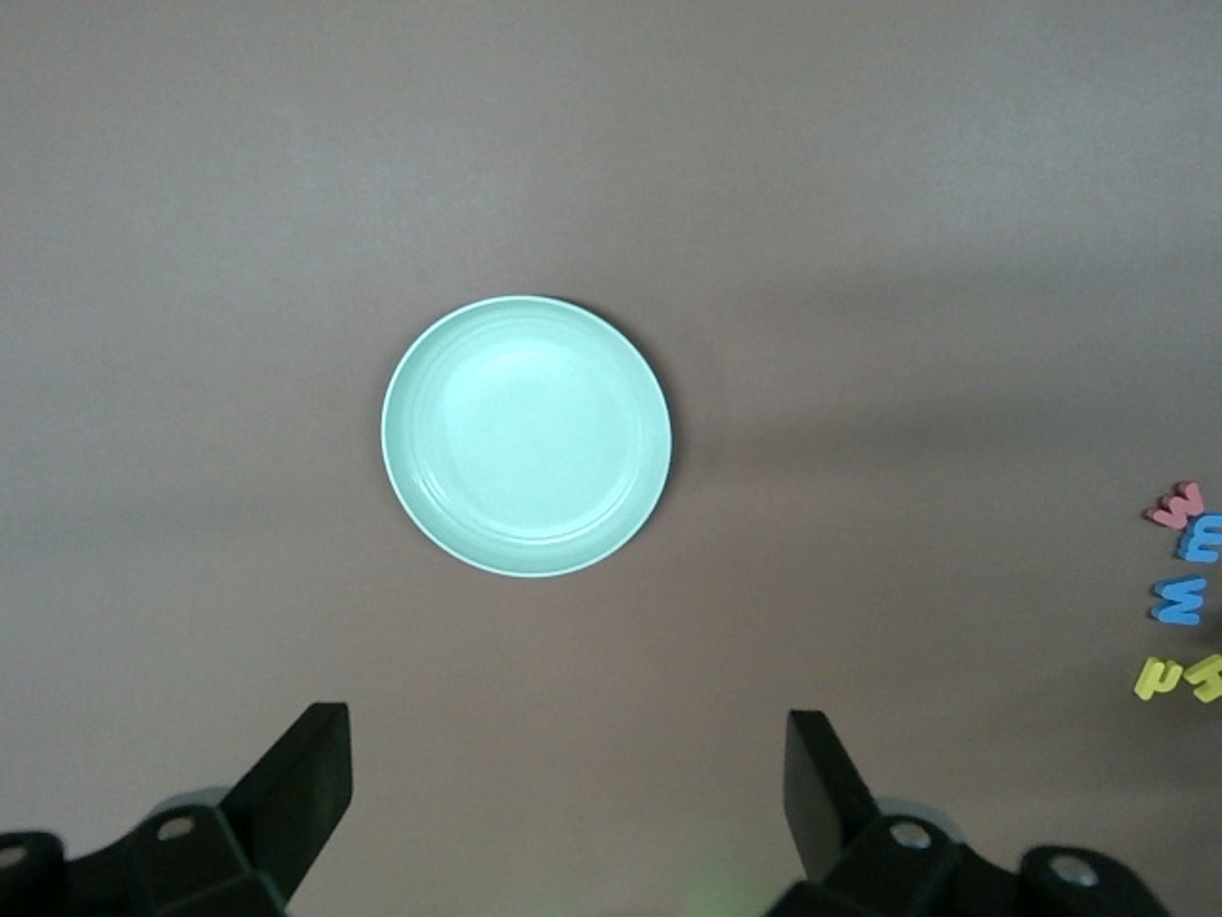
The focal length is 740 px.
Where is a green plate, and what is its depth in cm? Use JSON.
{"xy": [524, 411], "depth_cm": 52.4}
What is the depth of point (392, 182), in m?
0.487
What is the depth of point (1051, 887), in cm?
9.3
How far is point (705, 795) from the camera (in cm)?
62.0
